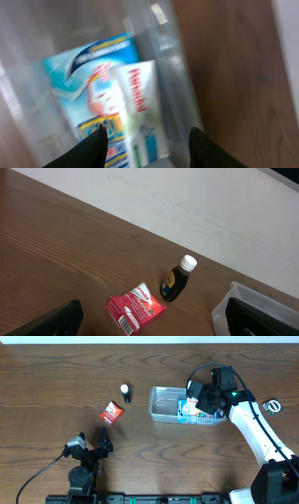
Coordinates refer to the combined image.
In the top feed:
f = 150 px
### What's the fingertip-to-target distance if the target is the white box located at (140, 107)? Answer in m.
The white box located at (140, 107) is 0.083m away.

